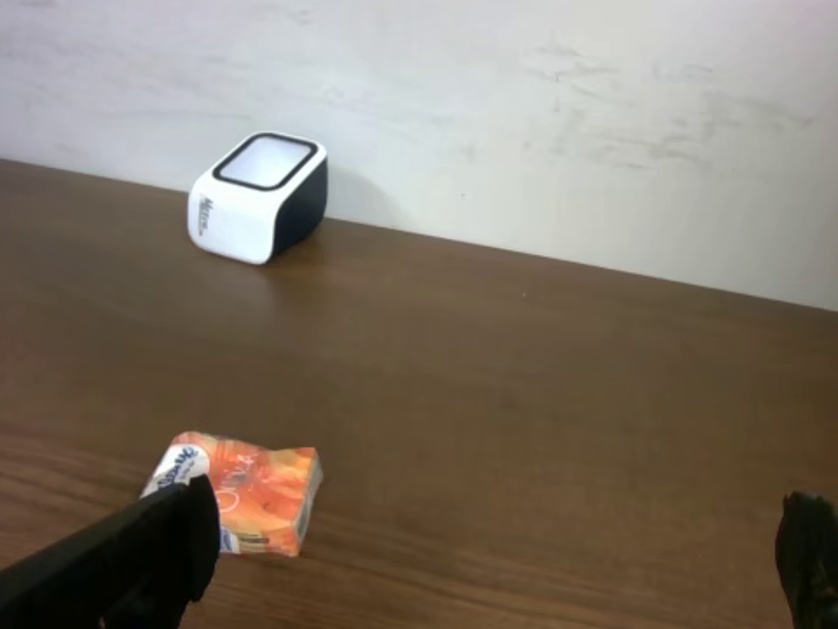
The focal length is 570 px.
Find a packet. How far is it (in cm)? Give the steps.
Pixel: (266, 481)
Opposite edges: (222, 551), (237, 440)
Apparent span = √((237 − 222)² + (551 − 440)²) = 112 px
Physical span ≈ 5.4 cm
Depth = focal length × physical span ÷ apparent span = 570 × 5.4 ÷ 112 = 27.5 cm
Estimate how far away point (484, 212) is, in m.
0.617
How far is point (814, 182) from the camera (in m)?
0.558
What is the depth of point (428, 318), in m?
0.479
